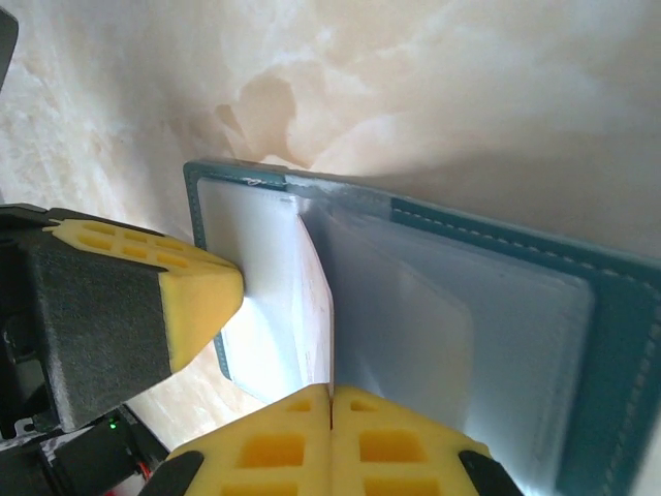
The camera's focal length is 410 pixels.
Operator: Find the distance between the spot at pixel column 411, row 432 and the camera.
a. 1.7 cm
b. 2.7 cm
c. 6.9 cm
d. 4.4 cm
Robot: c. 6.9 cm
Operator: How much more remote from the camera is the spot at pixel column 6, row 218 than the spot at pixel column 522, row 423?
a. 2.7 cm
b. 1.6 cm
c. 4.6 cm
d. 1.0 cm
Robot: a. 2.7 cm
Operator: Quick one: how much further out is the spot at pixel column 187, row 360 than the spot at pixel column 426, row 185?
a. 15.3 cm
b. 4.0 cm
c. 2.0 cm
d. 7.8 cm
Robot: b. 4.0 cm
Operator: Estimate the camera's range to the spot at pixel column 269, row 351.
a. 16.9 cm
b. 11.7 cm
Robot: a. 16.9 cm
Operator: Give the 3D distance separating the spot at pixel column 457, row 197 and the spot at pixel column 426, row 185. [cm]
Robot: 0.8 cm
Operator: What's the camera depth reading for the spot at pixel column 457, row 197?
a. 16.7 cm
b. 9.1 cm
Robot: b. 9.1 cm
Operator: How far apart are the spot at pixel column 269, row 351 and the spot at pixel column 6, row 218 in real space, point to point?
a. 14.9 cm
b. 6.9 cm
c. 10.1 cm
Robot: c. 10.1 cm
